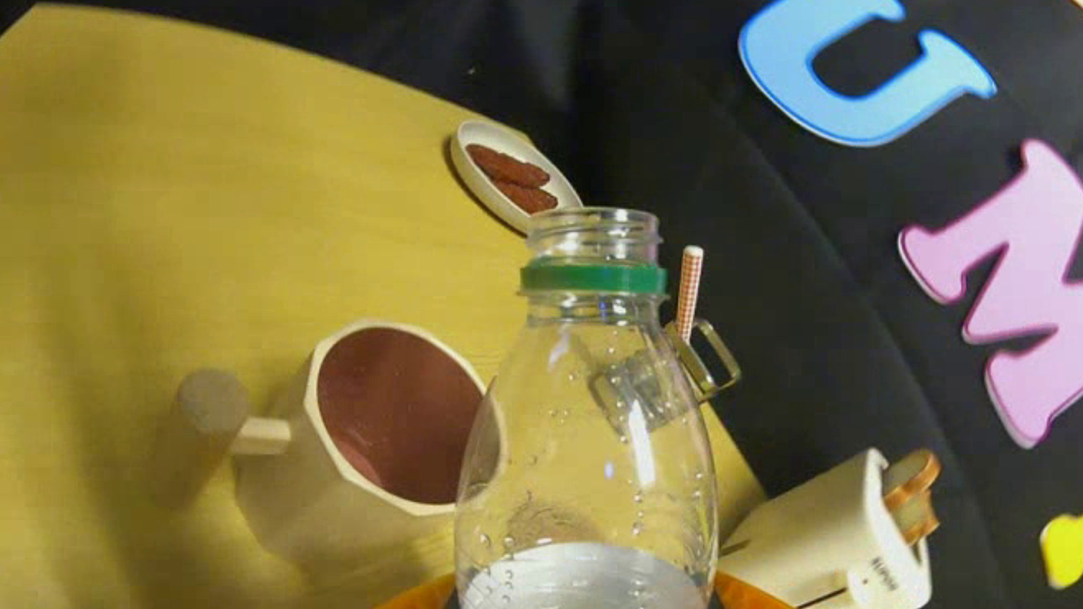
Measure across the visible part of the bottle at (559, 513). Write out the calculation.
Real span ≈ 5.4 cm
Endpoints: (456, 513), (715, 513)
Span in the image = 715 − 456 = 259 px
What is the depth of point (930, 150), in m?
0.532
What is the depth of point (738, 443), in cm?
70.5
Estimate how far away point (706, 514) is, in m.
0.109
